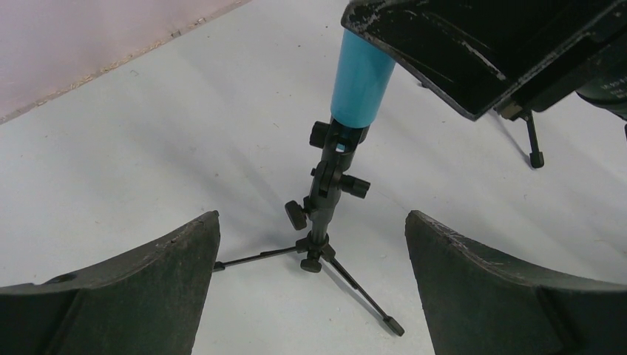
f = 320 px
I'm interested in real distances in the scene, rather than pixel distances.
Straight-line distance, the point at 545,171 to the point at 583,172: 5 centimeters.
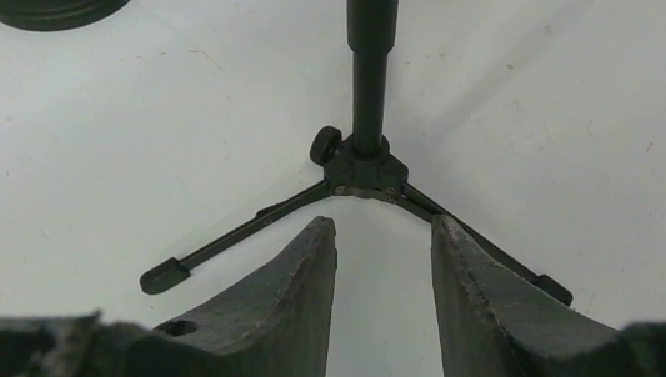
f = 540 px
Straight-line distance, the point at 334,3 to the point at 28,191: 23 centimeters.
